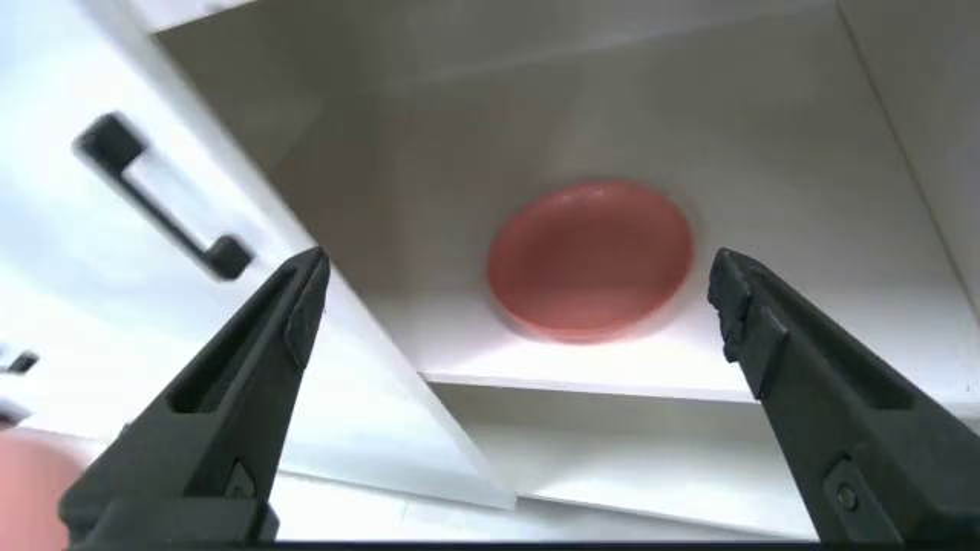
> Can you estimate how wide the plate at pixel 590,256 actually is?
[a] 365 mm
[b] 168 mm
[b] 168 mm
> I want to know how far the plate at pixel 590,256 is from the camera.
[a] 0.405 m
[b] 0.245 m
[a] 0.405 m
